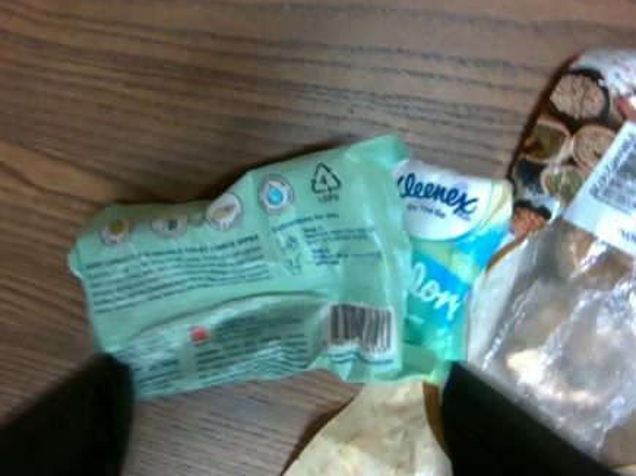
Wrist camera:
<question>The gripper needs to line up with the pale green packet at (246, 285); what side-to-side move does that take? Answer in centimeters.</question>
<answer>I'd say 1.2 cm left.</answer>
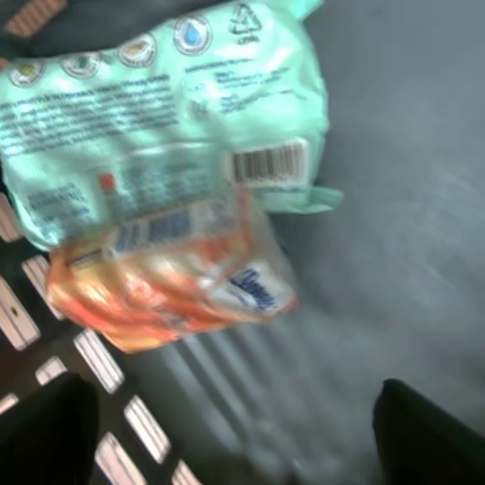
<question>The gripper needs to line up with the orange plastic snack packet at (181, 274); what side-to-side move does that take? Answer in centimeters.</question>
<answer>I'd say 1.5 cm left.</answer>
